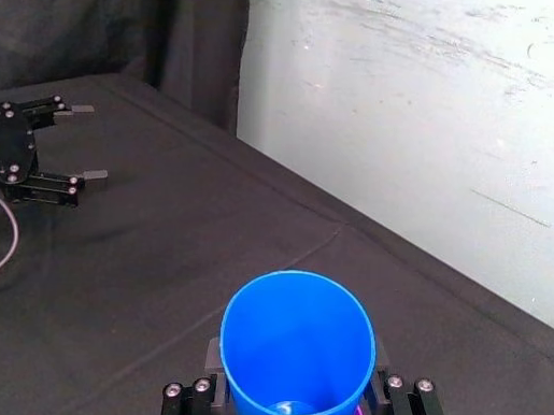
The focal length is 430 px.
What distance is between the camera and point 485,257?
0.689 metres

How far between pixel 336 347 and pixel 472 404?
0.209 metres

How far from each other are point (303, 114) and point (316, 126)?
4.1cm

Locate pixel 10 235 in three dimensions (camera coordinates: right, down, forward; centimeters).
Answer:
(-26.7, 2.8, 41.5)

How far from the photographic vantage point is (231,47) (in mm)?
797

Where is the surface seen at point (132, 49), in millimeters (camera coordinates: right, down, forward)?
(-266, -291, 779)

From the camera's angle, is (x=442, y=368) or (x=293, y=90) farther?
(x=293, y=90)

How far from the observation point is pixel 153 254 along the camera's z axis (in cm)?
41.6

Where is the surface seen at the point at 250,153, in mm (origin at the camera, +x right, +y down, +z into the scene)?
(-38, -77, 601)

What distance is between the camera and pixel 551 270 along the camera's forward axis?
0.617 meters

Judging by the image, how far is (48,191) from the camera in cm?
32.6

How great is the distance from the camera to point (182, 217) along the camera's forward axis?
468mm

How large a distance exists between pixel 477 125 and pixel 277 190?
0.326m

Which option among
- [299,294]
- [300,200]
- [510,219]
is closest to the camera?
[299,294]

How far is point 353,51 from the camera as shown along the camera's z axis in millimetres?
746

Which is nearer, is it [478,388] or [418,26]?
[478,388]

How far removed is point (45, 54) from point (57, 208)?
1.246ft

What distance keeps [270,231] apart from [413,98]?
0.381m

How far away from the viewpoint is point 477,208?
67.2cm

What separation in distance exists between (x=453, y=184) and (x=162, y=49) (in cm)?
58.7

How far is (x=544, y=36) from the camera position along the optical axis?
53.4 centimetres

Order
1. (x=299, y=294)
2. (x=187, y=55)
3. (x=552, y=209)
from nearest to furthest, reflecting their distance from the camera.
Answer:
1. (x=299, y=294)
2. (x=552, y=209)
3. (x=187, y=55)

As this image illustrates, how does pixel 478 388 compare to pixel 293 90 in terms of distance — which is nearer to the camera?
pixel 478 388
